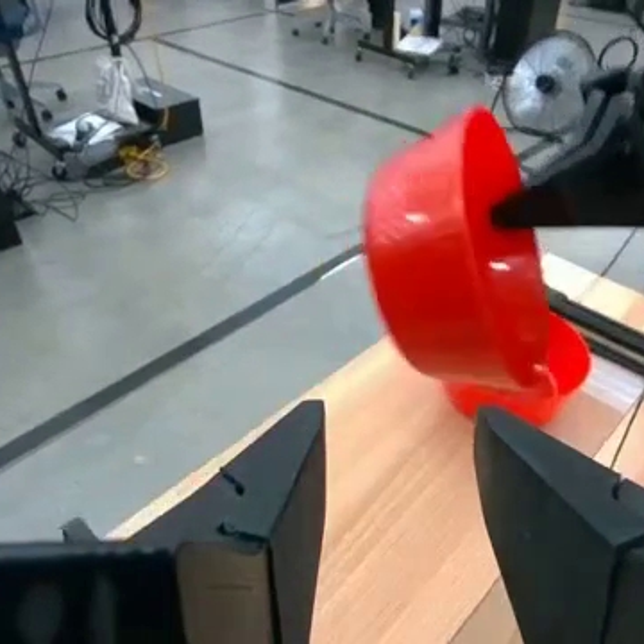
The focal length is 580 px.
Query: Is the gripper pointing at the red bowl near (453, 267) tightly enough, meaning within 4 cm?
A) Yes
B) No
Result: A
